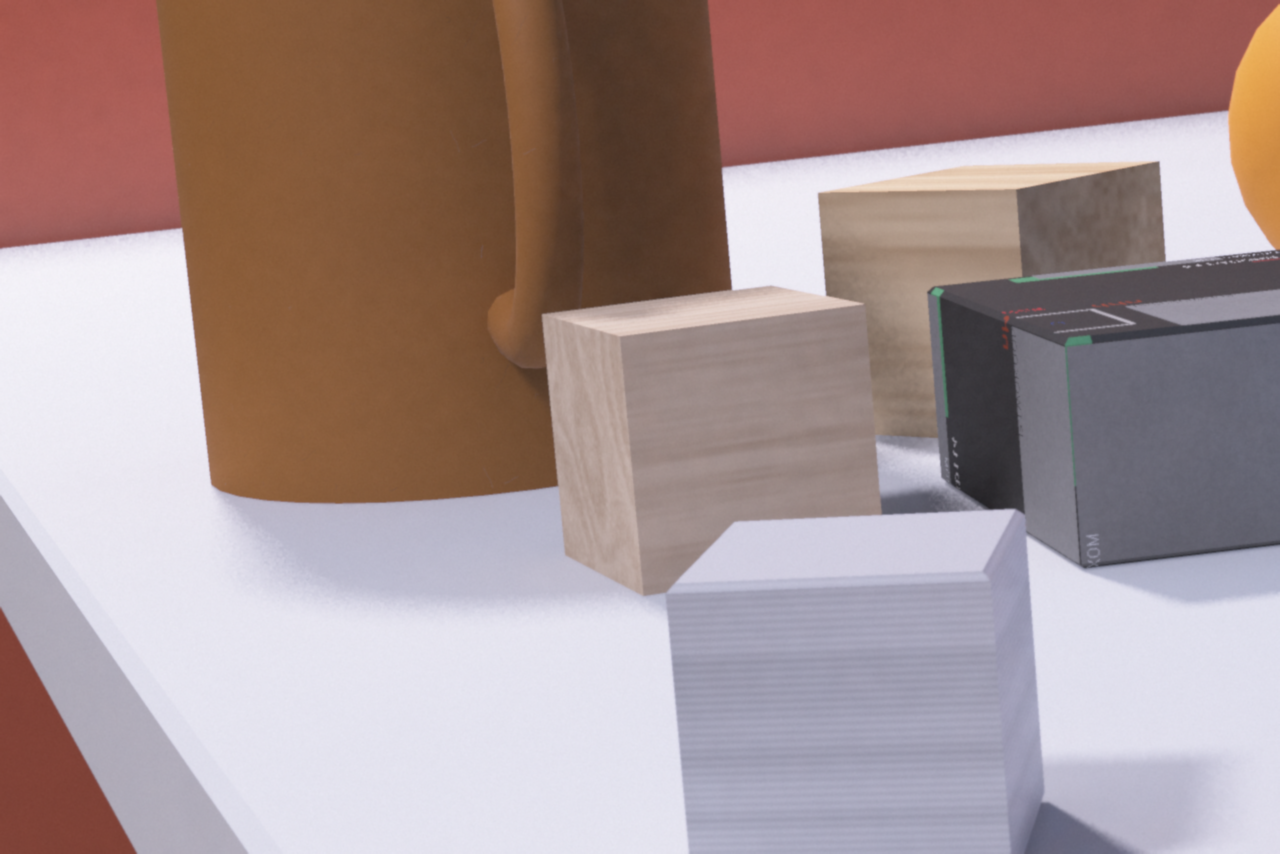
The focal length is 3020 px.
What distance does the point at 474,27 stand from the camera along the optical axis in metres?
0.462

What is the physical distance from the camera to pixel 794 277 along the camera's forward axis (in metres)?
0.743

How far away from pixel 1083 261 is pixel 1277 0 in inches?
29.71

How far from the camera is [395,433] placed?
0.472 meters

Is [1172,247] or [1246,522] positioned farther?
[1172,247]

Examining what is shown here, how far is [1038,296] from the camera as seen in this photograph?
1.377 ft

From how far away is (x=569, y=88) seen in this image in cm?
43.2

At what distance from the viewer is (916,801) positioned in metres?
0.256

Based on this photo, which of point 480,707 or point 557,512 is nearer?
point 480,707

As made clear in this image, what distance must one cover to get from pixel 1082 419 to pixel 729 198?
24.61 inches

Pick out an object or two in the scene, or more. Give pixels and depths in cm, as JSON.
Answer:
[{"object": "cube", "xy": [706, 423], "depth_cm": 38.7}]

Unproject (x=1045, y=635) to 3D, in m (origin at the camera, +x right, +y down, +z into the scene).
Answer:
(0.047, 0.024, 0.347)

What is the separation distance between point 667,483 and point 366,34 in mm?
111

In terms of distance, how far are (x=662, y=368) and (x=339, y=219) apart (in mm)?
100

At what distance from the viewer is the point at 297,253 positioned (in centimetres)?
47.3

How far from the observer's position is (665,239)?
483 millimetres

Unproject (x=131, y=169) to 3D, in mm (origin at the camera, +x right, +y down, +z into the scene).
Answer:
(-181, -92, 1074)

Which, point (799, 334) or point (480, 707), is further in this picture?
point (799, 334)
